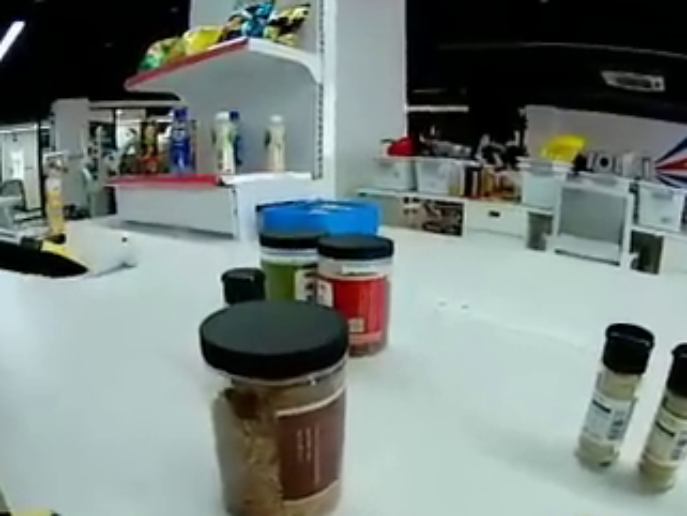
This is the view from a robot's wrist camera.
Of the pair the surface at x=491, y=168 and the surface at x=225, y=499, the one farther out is the surface at x=491, y=168.
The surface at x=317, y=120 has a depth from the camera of 134.1 centimeters.
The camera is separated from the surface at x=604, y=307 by 67.7 centimeters.
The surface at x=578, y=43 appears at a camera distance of 417.4 centimeters.
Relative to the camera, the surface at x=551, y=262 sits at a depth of 100.5 centimeters.
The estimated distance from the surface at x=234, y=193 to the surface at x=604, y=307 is 88.4 centimeters.
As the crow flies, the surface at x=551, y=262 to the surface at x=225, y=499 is 95.6 centimeters.
